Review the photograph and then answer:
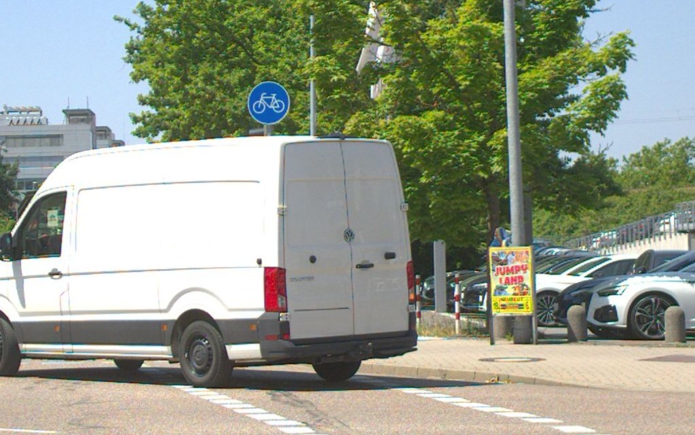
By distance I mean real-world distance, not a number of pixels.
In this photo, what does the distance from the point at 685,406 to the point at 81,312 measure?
7.56 metres

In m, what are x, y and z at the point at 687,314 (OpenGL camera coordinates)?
(4.73, -1.34, -32.57)

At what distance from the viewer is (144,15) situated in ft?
220

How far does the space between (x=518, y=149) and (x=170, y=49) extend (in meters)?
37.2

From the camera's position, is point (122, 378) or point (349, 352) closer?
point (349, 352)

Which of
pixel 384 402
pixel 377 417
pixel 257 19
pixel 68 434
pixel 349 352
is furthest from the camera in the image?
pixel 257 19

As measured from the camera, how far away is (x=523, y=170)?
32.4m

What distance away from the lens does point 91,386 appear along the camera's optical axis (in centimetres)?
2396

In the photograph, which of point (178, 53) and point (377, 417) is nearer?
point (377, 417)

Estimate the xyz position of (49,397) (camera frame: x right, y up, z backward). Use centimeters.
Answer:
(-281, -168, -2184)

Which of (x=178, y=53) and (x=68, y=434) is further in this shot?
(x=178, y=53)

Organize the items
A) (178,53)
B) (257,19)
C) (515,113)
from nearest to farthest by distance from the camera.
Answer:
1. (515,113)
2. (257,19)
3. (178,53)

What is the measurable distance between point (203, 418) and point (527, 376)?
20.9 feet

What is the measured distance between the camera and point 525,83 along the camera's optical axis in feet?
113

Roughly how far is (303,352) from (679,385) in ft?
13.1

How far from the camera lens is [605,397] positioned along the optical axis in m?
21.6

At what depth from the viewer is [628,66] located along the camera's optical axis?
108ft

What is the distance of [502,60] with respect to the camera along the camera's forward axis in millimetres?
33143

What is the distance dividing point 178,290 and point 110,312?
48.5 inches

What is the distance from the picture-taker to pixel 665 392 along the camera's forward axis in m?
22.9

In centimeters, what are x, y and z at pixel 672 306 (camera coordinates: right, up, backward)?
(453, -123, -3266)

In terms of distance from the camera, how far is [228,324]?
23650 mm

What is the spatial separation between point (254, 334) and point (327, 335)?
1.01 meters
